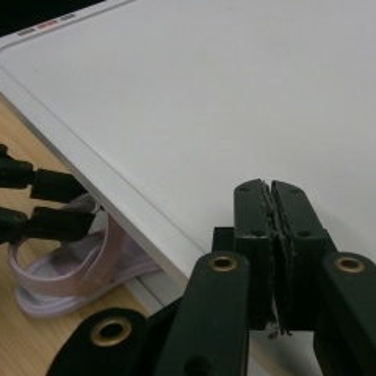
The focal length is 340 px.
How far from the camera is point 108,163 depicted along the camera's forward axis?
0.455ft

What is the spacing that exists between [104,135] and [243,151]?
5.9 centimetres

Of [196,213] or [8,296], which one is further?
[8,296]

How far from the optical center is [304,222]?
76 millimetres

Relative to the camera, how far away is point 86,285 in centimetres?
26.3

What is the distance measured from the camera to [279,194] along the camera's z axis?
0.090 meters

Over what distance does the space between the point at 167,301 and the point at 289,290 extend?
8.18 inches

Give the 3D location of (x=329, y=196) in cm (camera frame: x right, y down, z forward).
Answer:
(5.1, 0.3, 11.6)

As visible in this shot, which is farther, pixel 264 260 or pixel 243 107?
pixel 243 107

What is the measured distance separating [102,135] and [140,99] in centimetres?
2.8

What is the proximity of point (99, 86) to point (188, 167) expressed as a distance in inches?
2.84

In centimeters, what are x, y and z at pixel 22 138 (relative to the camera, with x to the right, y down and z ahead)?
(-18.9, -5.7, 42.6)

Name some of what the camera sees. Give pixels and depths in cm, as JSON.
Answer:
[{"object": "top plate", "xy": [282, 86], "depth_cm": 16.1}]

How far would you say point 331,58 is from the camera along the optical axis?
0.174 meters

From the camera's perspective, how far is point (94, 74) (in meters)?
0.182

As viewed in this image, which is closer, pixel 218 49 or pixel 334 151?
pixel 334 151

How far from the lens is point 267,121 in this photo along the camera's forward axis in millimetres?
146

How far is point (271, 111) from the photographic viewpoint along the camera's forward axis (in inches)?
5.89
